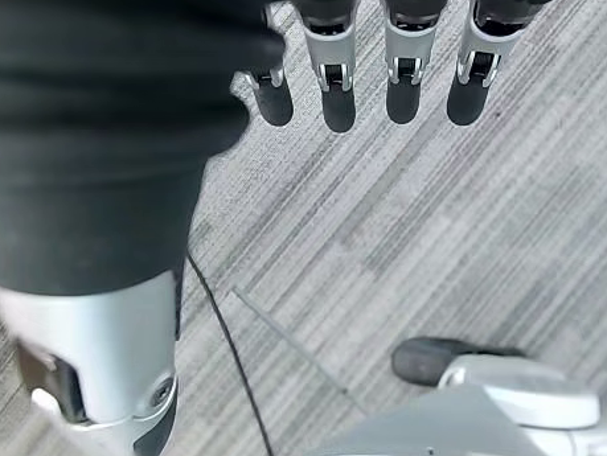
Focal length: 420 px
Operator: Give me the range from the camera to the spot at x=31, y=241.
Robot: It's 5.6 cm away.
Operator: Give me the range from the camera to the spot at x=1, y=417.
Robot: It's 64.5 cm away.
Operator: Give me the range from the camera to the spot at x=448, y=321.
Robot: It's 51.0 cm away.
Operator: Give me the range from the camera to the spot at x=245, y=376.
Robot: It's 56.6 cm away.
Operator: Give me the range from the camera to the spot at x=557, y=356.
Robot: It's 48.1 cm away.
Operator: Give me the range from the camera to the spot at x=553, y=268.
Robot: It's 48.6 cm away.
